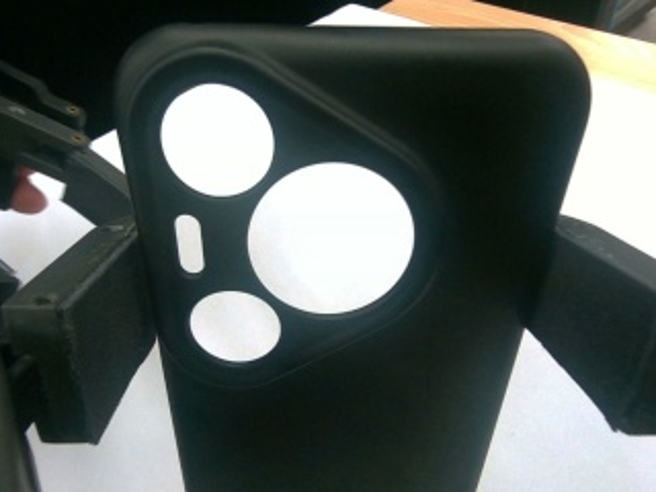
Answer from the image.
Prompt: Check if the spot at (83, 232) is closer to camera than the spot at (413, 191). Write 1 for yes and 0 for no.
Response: 0

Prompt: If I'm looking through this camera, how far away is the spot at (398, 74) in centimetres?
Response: 7.3 centimeters

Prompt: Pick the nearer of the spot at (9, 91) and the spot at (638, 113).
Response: the spot at (9, 91)

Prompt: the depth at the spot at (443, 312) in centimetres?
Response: 8.8 centimeters

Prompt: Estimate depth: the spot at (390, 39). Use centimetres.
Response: 7.2 centimeters

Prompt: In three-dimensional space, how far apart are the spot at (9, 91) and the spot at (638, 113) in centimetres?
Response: 38.1 centimeters

